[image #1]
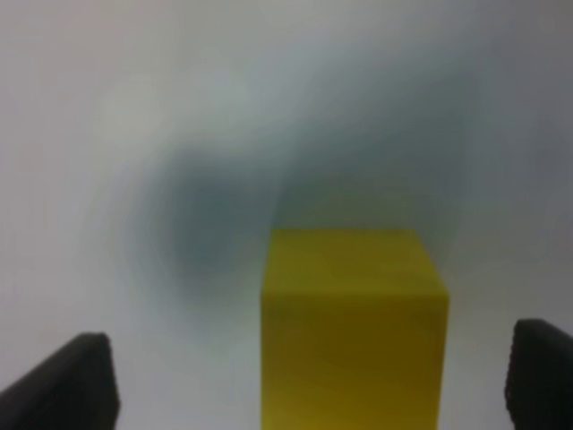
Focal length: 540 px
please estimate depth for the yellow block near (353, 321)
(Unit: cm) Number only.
11.5

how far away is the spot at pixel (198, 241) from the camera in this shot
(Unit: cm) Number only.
15.0

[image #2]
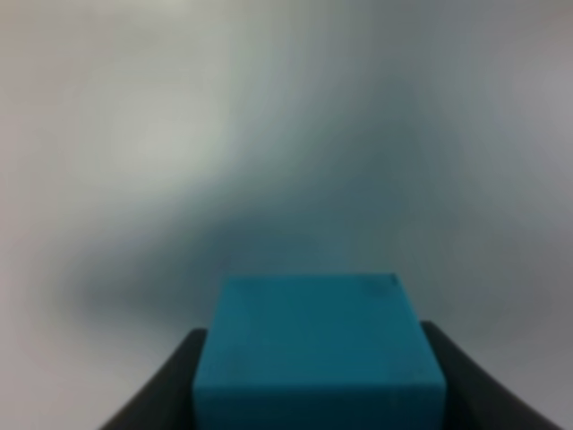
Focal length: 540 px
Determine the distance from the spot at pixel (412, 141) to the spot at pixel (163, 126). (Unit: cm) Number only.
6.1

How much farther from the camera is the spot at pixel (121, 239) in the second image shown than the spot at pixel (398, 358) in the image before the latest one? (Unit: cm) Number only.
2.6

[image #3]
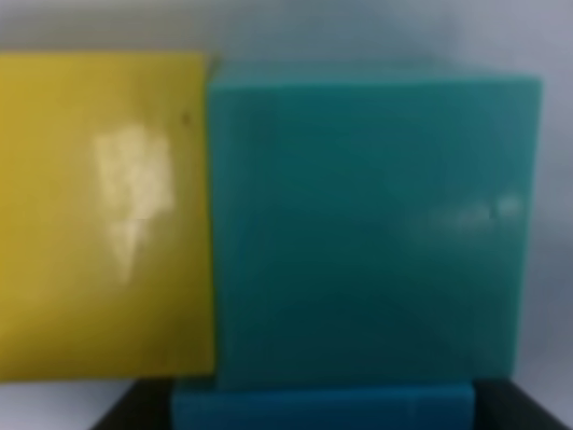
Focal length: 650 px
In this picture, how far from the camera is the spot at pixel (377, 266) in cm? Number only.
8.5

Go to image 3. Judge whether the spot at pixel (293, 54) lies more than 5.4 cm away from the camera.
yes

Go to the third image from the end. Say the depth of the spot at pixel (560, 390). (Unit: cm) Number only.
9.9

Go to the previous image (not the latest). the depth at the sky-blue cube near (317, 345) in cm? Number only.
10.4

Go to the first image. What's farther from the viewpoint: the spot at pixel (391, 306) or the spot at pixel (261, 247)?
spot at pixel (261, 247)

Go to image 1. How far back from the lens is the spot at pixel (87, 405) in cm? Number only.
10.5

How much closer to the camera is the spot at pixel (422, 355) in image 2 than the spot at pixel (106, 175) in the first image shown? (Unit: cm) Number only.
4.3

